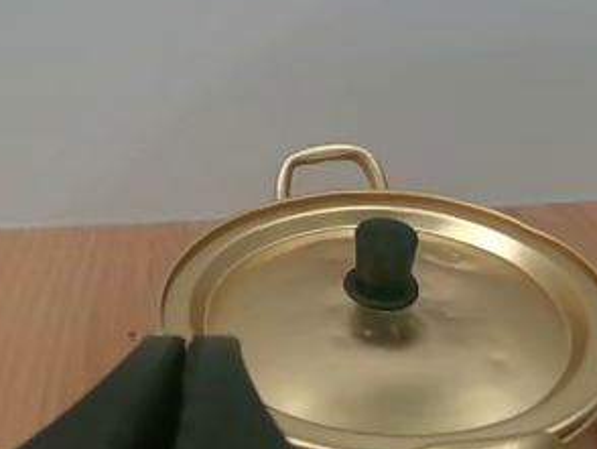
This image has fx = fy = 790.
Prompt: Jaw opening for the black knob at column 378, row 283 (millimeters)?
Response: Probably around 20 mm.

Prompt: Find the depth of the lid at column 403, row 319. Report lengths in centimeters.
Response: About 27.5 cm from the camera.

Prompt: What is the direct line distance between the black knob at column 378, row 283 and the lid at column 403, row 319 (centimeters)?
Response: Around 1.6 cm.

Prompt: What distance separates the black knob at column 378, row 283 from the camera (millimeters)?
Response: 281 mm from the camera.

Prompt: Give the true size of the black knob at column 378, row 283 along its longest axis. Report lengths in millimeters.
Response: Looks like 33 mm.

